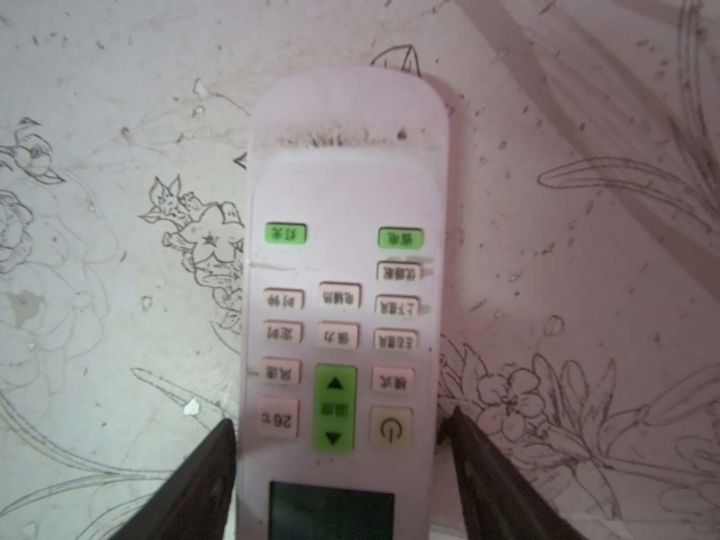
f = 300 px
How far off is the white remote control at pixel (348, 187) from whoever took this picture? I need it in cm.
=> 8.2 cm
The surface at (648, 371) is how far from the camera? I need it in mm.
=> 99 mm
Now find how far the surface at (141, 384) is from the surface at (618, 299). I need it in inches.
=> 6.2 in
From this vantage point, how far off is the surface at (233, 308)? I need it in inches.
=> 3.9 in
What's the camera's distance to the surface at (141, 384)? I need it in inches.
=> 4.0 in
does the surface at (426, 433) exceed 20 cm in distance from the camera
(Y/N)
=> N
